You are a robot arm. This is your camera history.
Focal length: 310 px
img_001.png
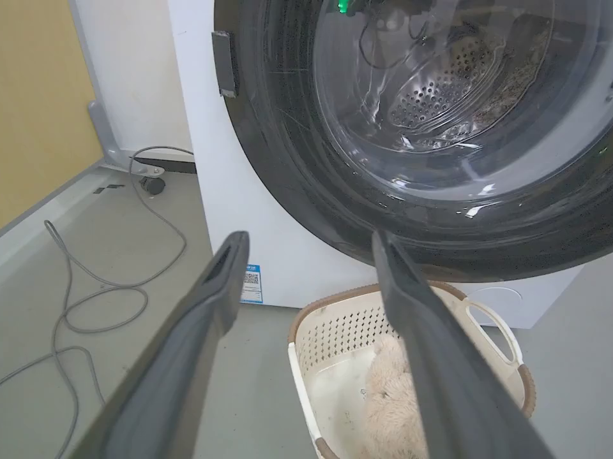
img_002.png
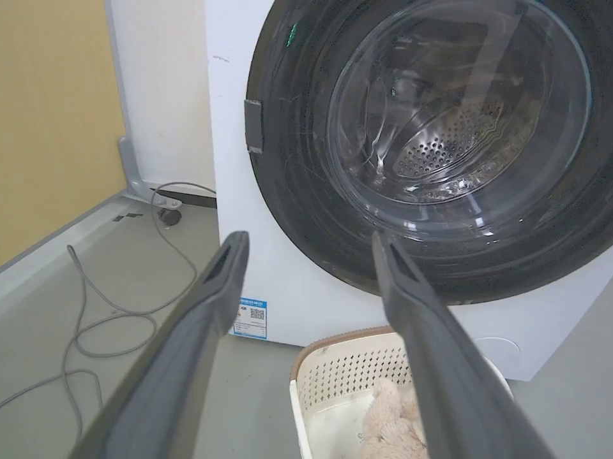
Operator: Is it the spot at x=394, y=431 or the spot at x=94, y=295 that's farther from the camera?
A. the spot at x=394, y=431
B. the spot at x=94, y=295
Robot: B
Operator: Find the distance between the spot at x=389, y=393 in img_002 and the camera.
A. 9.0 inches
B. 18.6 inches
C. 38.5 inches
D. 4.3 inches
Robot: B
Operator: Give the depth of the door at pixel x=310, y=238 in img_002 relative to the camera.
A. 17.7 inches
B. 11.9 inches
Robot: A
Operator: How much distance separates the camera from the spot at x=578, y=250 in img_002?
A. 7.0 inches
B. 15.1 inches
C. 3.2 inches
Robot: B
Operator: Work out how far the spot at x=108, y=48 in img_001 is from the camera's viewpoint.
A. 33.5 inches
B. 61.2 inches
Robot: A
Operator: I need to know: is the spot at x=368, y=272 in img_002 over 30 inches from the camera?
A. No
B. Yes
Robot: A
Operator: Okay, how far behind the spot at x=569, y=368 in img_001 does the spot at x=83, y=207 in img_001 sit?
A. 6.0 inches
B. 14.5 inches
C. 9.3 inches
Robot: B
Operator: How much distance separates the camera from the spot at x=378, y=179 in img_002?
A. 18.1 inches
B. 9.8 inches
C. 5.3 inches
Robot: A
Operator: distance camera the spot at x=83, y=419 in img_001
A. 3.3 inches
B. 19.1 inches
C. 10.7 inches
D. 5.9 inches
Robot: B
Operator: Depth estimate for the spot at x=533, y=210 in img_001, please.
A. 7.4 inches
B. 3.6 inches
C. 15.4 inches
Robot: C
